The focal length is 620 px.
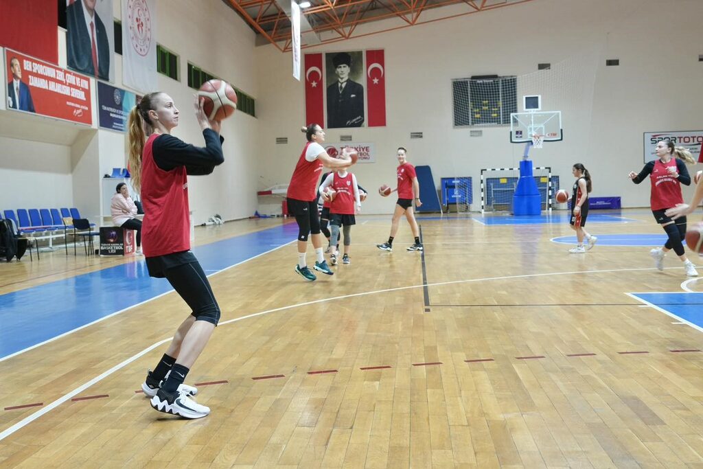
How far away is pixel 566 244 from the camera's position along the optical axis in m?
12.1

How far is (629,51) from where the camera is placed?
1031 inches

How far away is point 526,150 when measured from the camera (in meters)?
23.0

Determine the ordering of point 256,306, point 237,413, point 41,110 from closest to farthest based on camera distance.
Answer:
point 237,413, point 256,306, point 41,110

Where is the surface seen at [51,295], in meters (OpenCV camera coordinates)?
(-3.55, 0.72, 7.31)

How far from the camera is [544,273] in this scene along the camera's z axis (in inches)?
328

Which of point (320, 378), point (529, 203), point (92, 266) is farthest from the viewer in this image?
point (529, 203)

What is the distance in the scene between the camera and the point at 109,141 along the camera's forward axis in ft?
52.1

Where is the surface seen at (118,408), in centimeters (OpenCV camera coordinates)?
(-128, 96, 340)

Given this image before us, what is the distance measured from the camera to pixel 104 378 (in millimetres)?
3961

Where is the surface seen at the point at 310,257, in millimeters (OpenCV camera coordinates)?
(-717, 397, 10828)

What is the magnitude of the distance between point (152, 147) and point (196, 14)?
64.6 ft

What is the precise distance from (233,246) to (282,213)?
1432 centimetres

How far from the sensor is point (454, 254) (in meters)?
11.0

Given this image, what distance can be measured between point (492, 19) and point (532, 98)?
4993 mm

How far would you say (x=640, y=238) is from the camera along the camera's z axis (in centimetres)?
1292

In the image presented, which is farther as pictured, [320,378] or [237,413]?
[320,378]

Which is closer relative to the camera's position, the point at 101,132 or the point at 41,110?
the point at 41,110

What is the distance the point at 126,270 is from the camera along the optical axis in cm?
966

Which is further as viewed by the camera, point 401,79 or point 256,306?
point 401,79

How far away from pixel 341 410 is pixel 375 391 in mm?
389

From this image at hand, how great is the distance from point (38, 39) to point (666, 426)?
13756 millimetres

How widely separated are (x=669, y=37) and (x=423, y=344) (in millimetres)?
26441
